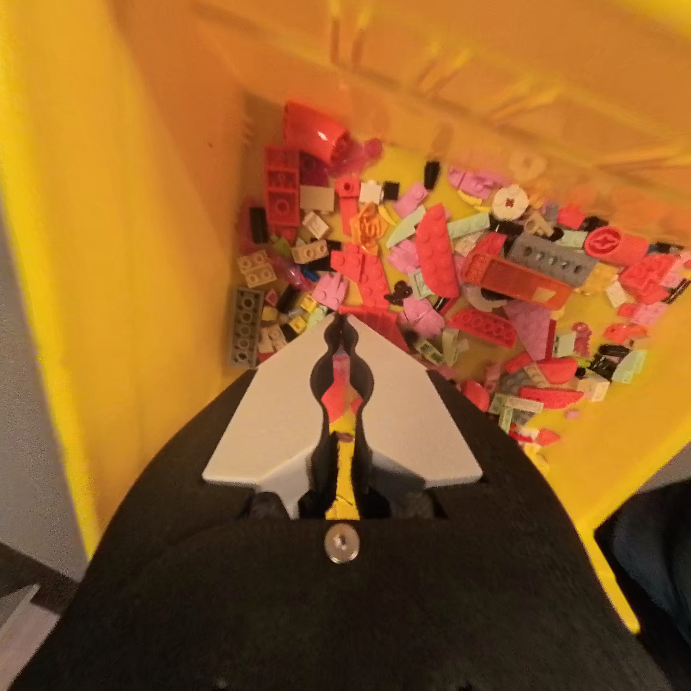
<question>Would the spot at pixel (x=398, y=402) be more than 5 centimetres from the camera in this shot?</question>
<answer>Yes.</answer>
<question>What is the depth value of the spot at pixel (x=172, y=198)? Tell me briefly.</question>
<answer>Somewhere near 9.1 centimetres.</answer>
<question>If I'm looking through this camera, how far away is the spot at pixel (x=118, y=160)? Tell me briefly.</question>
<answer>6.8 centimetres or so.</answer>
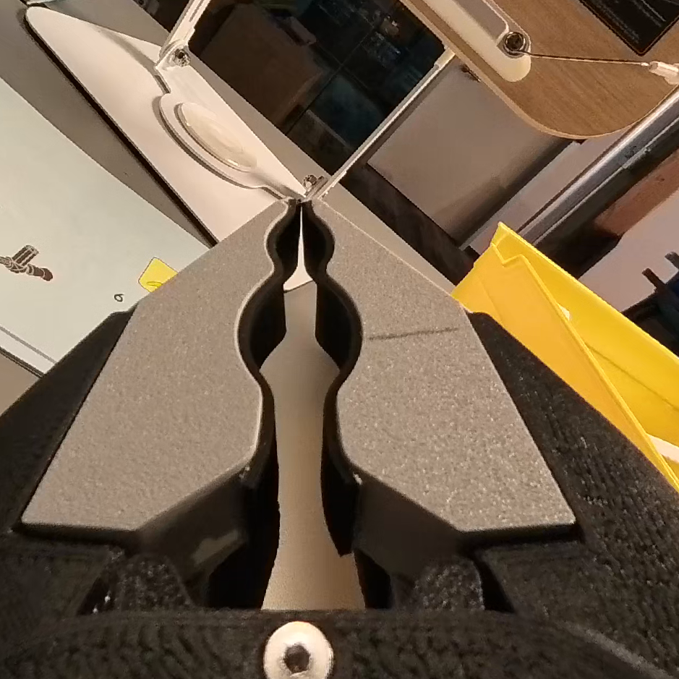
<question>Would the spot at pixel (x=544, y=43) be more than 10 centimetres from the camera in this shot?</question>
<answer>Yes.</answer>
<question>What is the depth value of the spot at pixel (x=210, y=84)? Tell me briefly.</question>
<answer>Somewhere near 45.5 centimetres.</answer>
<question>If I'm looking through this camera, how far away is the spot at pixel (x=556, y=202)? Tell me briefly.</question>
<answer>398.1 centimetres or so.</answer>
